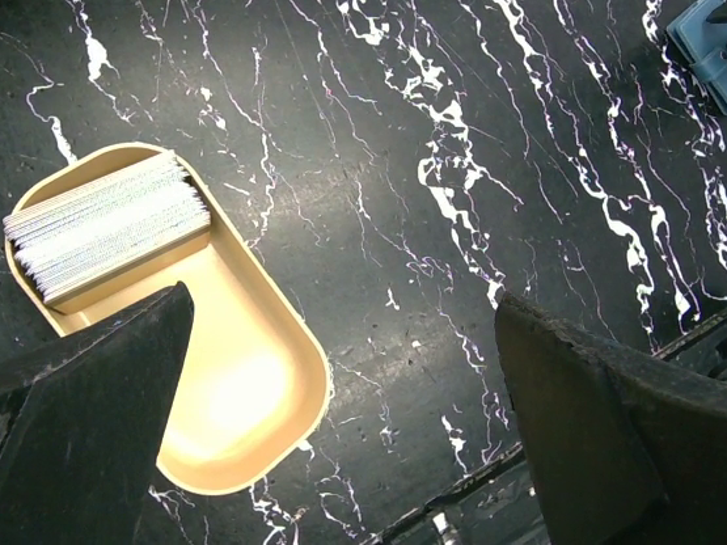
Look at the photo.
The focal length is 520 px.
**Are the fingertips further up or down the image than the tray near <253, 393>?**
up

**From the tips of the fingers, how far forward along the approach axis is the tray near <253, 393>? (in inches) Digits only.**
1.7

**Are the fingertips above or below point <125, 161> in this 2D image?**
below

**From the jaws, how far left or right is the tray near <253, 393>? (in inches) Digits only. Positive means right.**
-2.2

